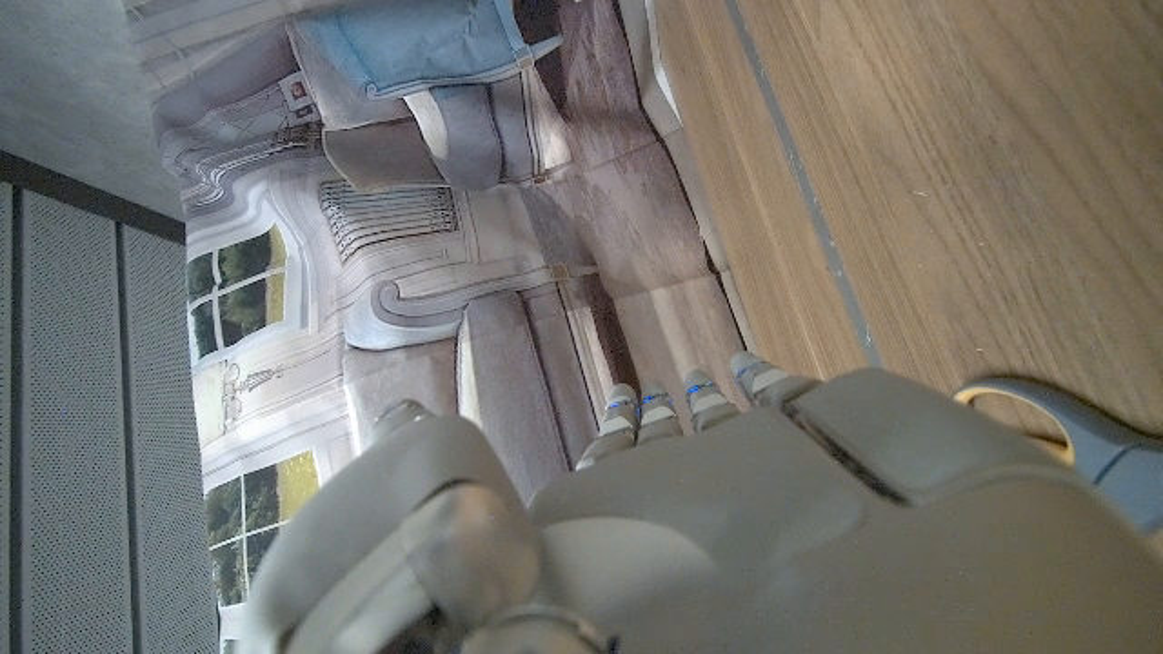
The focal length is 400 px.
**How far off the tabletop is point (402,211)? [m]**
0.435 m

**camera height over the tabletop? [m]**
0.174 m

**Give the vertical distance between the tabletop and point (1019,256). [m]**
0.000 m

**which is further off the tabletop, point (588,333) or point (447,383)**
Point (447,383)

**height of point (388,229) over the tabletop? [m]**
0.453 m

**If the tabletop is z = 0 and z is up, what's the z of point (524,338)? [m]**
0.297 m

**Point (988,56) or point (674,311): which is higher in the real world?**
Point (674,311)

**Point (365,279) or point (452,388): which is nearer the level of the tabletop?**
Point (452,388)

